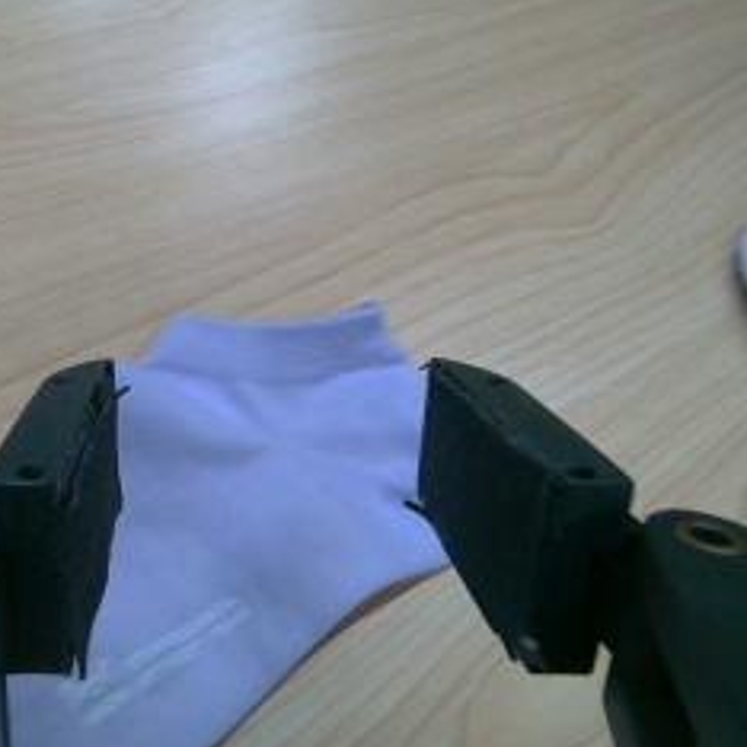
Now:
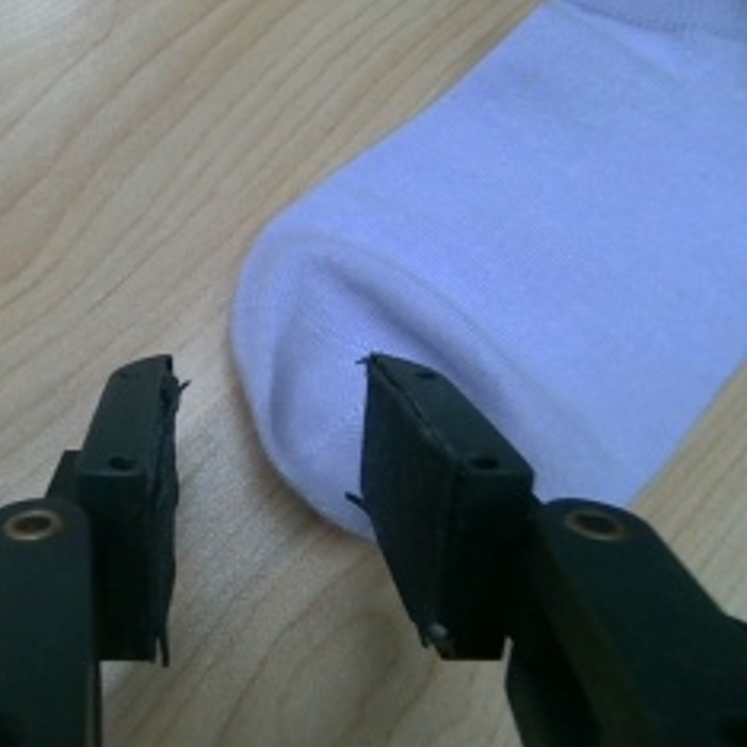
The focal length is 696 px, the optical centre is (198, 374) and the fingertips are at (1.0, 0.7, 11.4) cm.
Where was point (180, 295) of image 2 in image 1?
[699, 251]
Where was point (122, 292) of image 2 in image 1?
[659, 244]
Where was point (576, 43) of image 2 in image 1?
out of view
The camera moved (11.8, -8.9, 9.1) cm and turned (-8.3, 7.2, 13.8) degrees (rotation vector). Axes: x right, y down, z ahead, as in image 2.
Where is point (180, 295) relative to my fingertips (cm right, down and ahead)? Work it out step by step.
Same point in image 1: (699, 251)
Lens distortion: small
With the camera's turn undone = (699, 251) rotated by (8.3, -7.2, -13.8) degrees = (544, 54)
Parallax in x = 544 − 180 = 364 px
Pixels from centre = 544 − 198 = 346 px
Depth = (focal length × move right − pixels from centre × move ahead) ÷ parallax = (696 × 11.8 − 346 × 9.1) ÷ 364 = (8212.8 − 3148.6) ÷ 364 = 5064.2 ÷ 364 = 13.9 cm
Right of the camera = (x − centre x) × depth ÷ focal length = (180 − 198) × 13.9 ÷ 696 = -0.4 cm
Down from the camera = (y − centre y) × depth ÷ focal length = (295 − 374) × 13.9 ÷ 696 = -1.6 cm
From the fingertips = (right, down, depth) − fingertips = (-0.4, -1.6, 13.9) − (1.0, 0.7, 11.4) = (-1.4, -2.3, 2.5) cm
Between the fingers? no
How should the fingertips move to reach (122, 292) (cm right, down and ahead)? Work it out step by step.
Same point in image 1: (659, 244)
Lens distortion: small
With the camera's turn undone = (659, 244) rotated by (8.3, -7.2, -13.8) degrees = (507, 54)
Parallax in x = 507 − 122 = 385 px
Pixels from centre = 507 − 198 = 309 px
Depth = (focal length × move right − pixels from centre × move ahead) ÷ parallax = (696 × 11.8 − 309 × 9.1) ÷ 385 = (8212.8 − 2811.9) ÷ 385 = 5400.9 ÷ 385 = 14.0 cm
Right of the camera = (x − centre x) × depth ÷ focal length = (122 − 198) × 14.0 ÷ 696 = -1.5 cm
Down from the camera = (y − centre y) × depth ÷ focal length = (292 − 374) × 14.0 ÷ 696 = -1.6 cm
From the fingertips = (right, down, depth) − fingertips = (-1.5, -1.6, 14.0) − (1.0, 0.7, 11.4) = (-2.5, -2.3, 2.6) cm
Between the fingers? no
